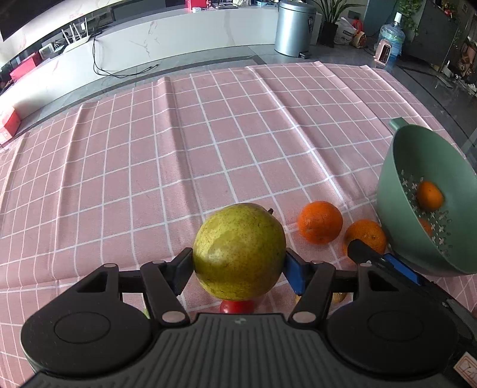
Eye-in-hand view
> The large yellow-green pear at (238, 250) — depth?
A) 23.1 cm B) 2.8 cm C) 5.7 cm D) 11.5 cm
D)
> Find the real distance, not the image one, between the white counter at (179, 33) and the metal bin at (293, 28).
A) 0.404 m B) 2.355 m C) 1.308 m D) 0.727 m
D)
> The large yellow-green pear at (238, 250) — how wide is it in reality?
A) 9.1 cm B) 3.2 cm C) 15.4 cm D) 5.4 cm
D)
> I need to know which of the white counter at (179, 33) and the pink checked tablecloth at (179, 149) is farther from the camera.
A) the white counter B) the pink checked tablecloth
A)
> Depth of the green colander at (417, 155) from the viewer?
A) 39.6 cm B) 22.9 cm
B)
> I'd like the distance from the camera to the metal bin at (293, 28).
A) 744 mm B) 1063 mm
B)
